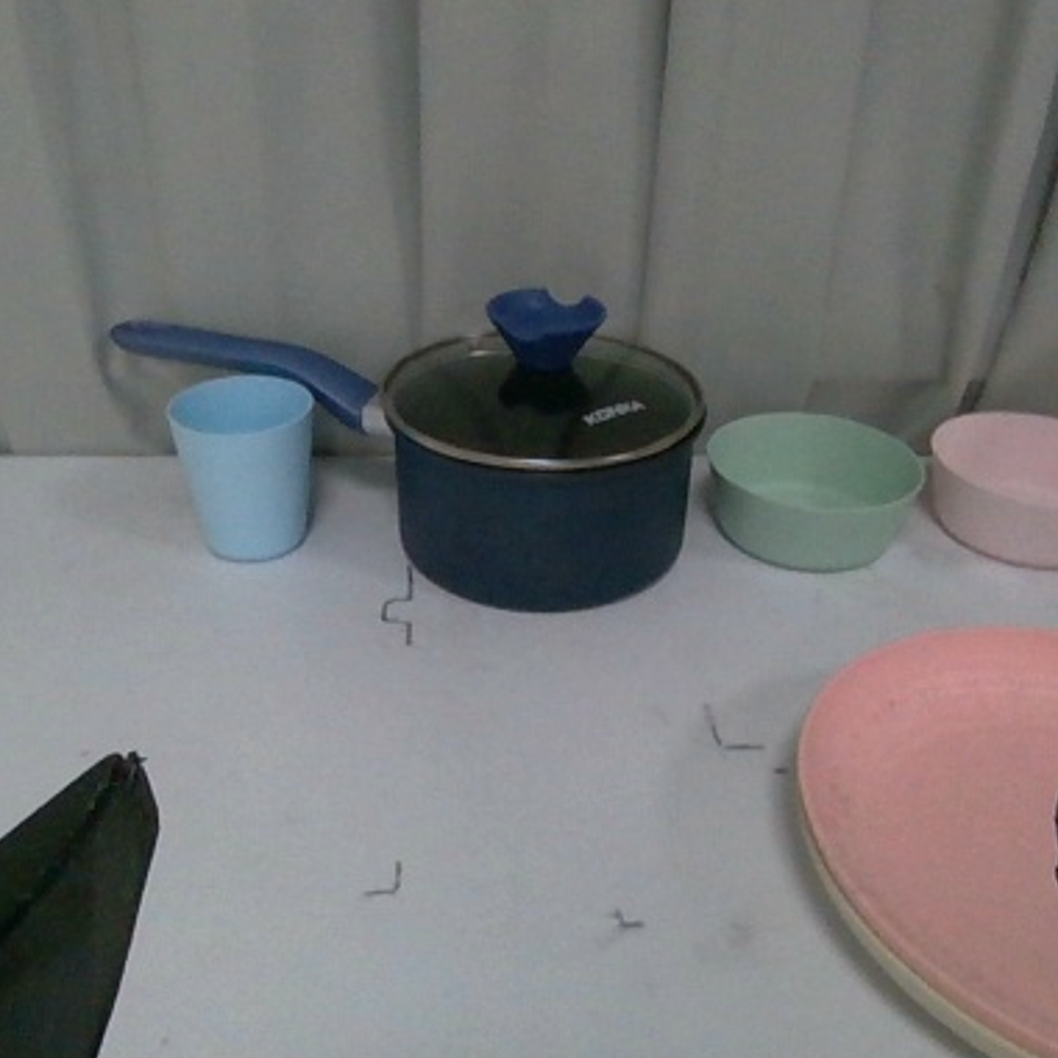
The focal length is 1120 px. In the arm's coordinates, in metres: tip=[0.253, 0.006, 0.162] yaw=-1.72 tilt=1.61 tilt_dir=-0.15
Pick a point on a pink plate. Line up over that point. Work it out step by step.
Pink plate: pixel (942, 744)
Going straight down, the gripper lands: below the picture
Error right in the picture ≈ 0.192 m
Error up in the picture ≈ 0.294 m
Picture right, in the arm's axes = (cos(yaw), sin(yaw)) = (cos(-1.72), sin(-1.72)) = (-0.149, -0.989)
Picture up, in the arm's axes = (-sin(yaw), cos(yaw)) = (0.989, -0.149)
Move = error right * picture right + error up * picture up = 0.192 * (-0.149, -0.989) + 0.294 * (0.989, -0.149) = (0.262, -0.234) m
New position = tip + move = (0.253, 0.006) + (0.262, -0.234) = (0.515, -0.228) m
Length of the move = sqrt(0.262^2 + (-0.234)^2) = 0.351 m
Lined up before moving (within 0.02 m)? 0.351 >= 0.02, so no
